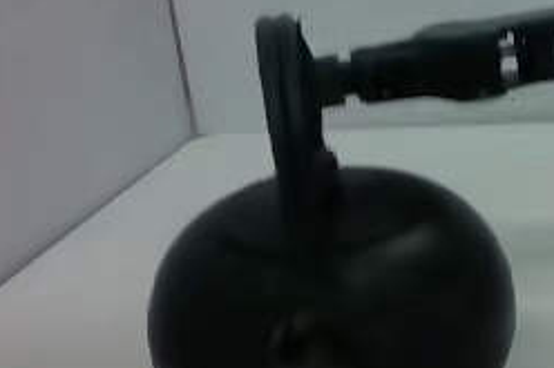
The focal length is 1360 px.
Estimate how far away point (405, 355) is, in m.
0.437
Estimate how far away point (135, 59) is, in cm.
85.8
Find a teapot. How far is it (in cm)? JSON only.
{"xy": [333, 317], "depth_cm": 43.1}
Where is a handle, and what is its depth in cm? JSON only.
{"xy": [295, 128], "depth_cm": 45.8}
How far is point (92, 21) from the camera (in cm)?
80.9
